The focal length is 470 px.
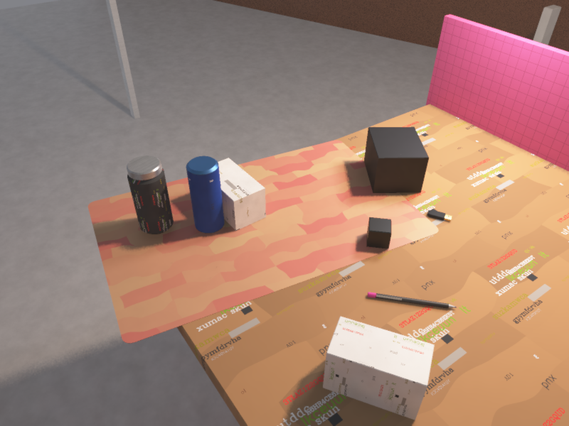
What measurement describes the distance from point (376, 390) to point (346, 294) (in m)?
0.19

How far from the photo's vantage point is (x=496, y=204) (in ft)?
3.00

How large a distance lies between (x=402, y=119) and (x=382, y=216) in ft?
1.29

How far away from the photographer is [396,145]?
91.8cm

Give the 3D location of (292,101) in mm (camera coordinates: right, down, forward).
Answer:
(49, -670, 2831)

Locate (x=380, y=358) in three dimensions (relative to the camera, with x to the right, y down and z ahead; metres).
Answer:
(0.113, 0.172, 0.558)

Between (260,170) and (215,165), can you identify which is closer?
(215,165)

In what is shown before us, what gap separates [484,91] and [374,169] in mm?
391

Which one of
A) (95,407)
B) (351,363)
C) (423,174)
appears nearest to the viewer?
(351,363)

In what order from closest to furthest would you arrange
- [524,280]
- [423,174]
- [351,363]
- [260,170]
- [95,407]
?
[351,363] → [524,280] → [423,174] → [260,170] → [95,407]

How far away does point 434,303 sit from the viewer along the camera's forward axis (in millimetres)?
713

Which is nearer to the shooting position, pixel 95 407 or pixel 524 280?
pixel 524 280

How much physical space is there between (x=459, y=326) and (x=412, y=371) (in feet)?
0.59

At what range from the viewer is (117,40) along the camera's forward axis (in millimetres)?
2366

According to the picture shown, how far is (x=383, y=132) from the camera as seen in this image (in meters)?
0.96

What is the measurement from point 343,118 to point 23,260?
173.7 cm

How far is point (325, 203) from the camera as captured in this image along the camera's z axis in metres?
0.91

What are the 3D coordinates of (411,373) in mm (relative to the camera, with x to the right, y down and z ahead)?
(145, 185, 542)

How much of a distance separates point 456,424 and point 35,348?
1.36m

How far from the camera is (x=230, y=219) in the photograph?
84.7 cm

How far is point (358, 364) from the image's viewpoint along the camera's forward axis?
0.55 meters

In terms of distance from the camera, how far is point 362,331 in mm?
587

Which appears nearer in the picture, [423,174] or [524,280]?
[524,280]
